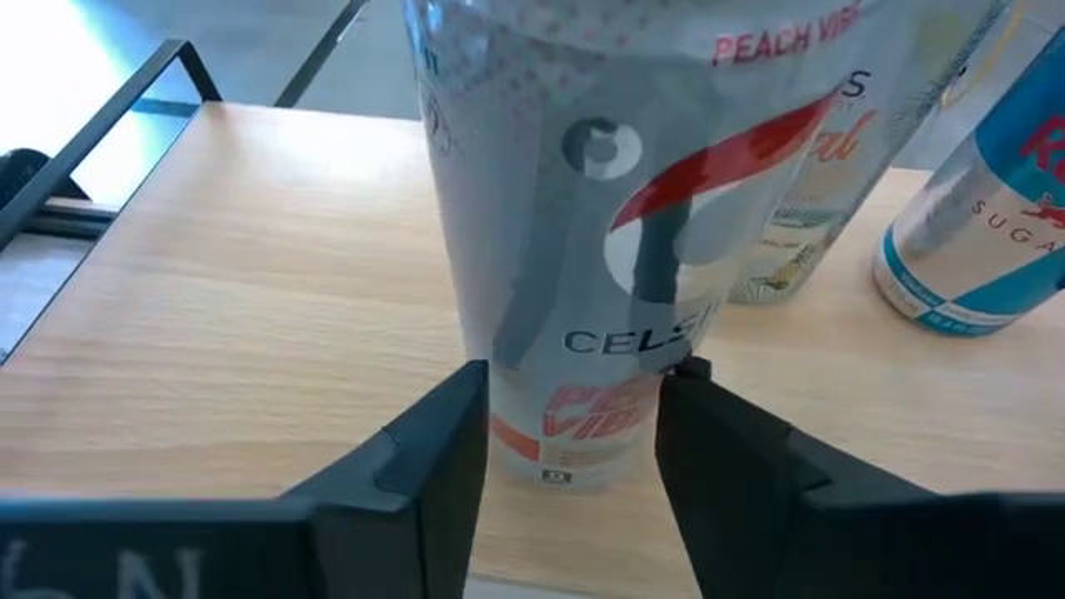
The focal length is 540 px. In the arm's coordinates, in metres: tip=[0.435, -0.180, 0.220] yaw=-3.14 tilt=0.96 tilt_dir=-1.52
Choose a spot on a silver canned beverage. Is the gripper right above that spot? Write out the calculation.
Silver canned beverage: at (623, 113)
Going straight down, the gripper lands at: (585, 390)
Gap right in the image: about 0.003 m
Gap up in the image: about 0.001 m
Image right, in the arm's axes = (cos(yaw), sin(yaw)) = (cos(-3.14), sin(-3.14)) = (-1.000, -0.002)
Image up, in the arm's axes = (-sin(yaw), cos(yaw)) = (0.002, -1.000)
Move = gap right * image right + gap up * image up = 0.003 * (-1.000, -0.002) + 0.001 * (0.002, -1.000) = (-0.003, -0.001) m
Target = tip + move = (0.435, -0.180) + (-0.003, -0.001) = (0.432, -0.181) m
Length of the move = sqrt((-0.003)^2 + (-0.001)^2) = 0.003 m
Lined up (within 0.02 m)? 0.003 < 0.02, so yes
